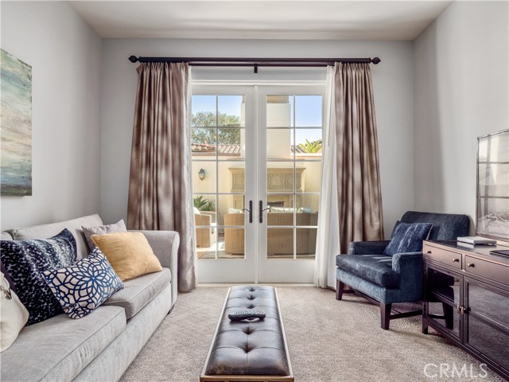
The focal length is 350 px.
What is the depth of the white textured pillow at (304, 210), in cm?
418.8
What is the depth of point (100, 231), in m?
2.768
